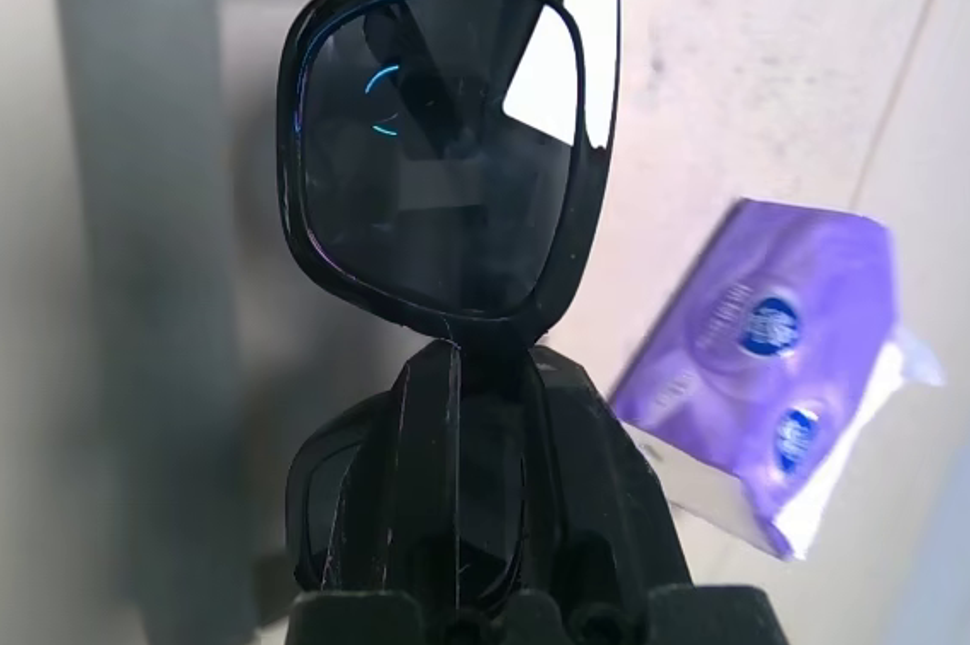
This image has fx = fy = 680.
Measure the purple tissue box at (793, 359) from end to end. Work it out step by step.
Physical size ≈ 13.9 cm
Edge pixels: (694, 512), (880, 226)
Apparent size = sqrt((880 - 694)^2 + (512 - 226)^2) = 341 px
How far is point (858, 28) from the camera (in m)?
0.330
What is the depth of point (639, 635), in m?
0.060
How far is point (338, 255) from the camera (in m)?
0.111
